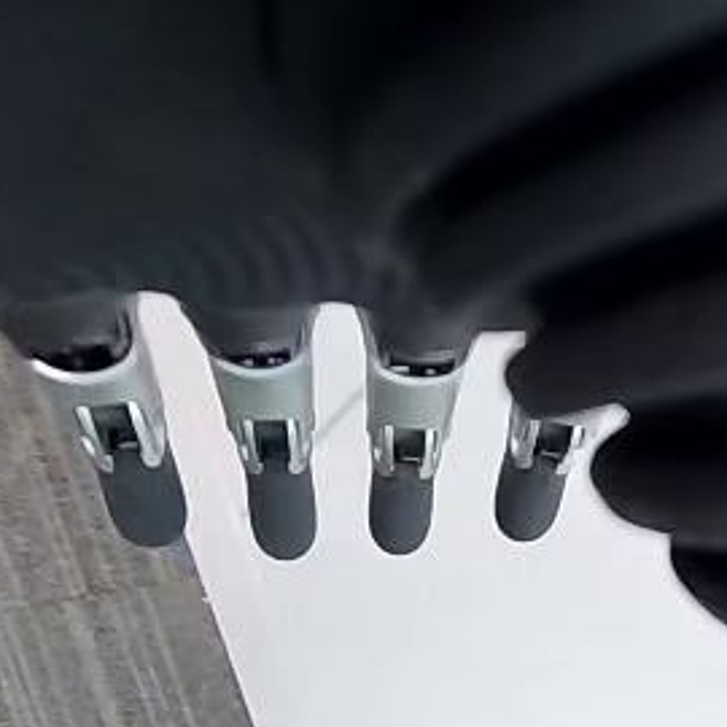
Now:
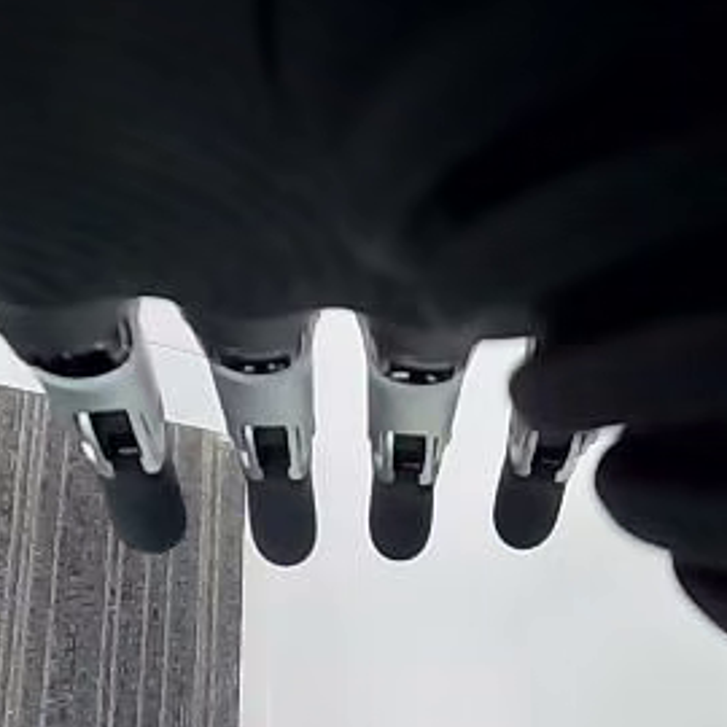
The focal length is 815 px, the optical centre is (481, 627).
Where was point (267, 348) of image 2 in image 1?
on the gripper
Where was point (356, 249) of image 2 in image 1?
on the gripper
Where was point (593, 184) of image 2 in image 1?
on the gripper
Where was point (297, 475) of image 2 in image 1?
on the gripper
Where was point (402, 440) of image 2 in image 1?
on the gripper
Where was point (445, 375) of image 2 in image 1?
on the gripper
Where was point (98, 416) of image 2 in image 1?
on the gripper
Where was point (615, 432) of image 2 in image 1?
on the gripper
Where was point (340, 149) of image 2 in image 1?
on the gripper
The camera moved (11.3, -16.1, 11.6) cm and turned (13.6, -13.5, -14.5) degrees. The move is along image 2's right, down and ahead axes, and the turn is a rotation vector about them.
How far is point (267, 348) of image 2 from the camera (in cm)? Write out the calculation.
Match in image 1: it moves with the camera, so can't triangulate
Estimated depth: about 13.4 cm
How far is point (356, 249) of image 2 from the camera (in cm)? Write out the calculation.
Match in image 1: it moves with the camera, so can't triangulate
Estimated depth: about 6.2 cm
